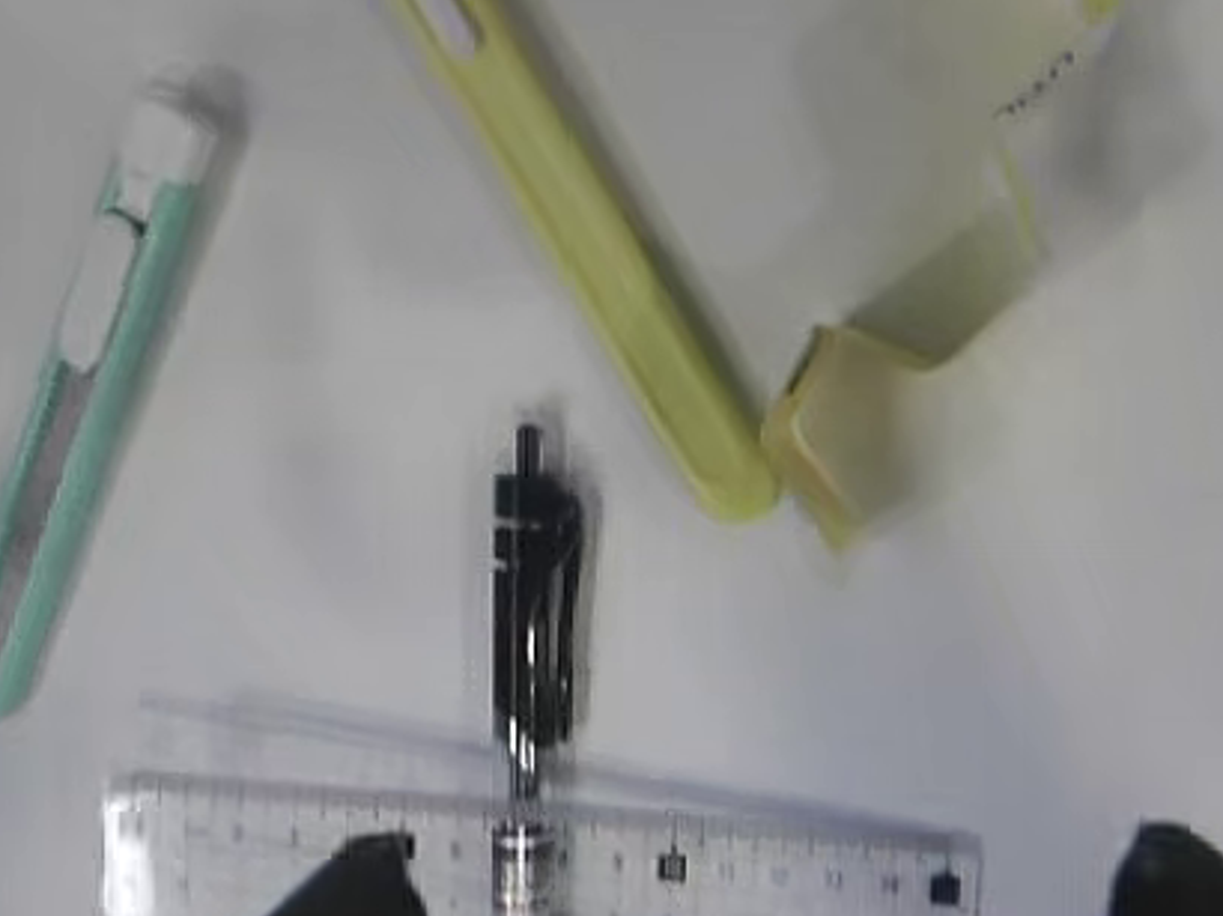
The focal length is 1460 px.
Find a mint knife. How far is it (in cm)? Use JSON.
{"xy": [70, 475], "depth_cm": 28.6}
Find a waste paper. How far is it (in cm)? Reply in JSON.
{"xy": [956, 174], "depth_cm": 25.0}
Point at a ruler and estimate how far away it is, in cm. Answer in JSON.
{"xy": [621, 875], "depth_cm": 27.2}
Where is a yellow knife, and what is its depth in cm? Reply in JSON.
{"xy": [589, 219], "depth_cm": 25.4}
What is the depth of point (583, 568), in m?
0.272
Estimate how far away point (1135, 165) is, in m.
0.244
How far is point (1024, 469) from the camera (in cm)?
25.4
